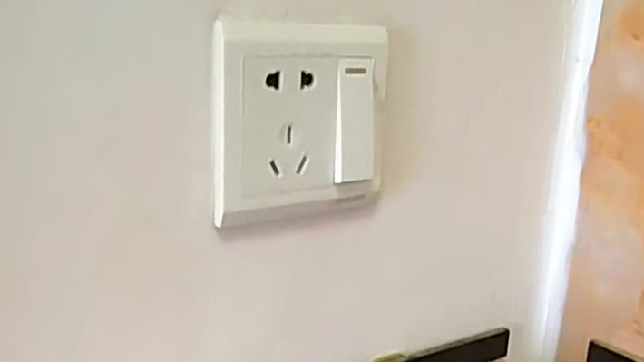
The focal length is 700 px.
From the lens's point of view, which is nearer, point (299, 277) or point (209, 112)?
point (209, 112)

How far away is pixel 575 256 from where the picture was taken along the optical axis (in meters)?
0.43

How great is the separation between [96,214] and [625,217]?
0.958 feet

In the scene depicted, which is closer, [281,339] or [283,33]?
[283,33]

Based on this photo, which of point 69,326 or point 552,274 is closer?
point 69,326

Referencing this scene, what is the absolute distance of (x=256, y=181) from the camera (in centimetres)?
30.3

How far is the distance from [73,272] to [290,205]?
98 millimetres

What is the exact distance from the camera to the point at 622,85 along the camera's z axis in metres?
0.40

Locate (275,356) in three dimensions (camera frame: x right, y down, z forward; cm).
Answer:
(-2.2, 8.3, 33.1)

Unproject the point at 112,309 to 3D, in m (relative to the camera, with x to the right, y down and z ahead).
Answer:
(-0.087, 0.054, 0.288)

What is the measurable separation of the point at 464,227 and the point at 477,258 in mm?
23

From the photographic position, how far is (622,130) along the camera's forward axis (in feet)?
1.31

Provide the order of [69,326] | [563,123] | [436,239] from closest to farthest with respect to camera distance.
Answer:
[69,326], [436,239], [563,123]

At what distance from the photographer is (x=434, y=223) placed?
1.253ft

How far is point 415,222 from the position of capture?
37.5 centimetres

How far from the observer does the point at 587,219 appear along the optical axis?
424 mm

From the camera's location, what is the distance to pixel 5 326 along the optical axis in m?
0.26

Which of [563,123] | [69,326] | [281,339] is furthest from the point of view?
[563,123]

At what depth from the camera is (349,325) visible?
0.36 metres

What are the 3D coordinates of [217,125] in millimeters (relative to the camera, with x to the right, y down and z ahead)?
(-44, -23, 292)

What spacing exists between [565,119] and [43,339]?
0.32m

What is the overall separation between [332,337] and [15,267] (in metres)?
0.16
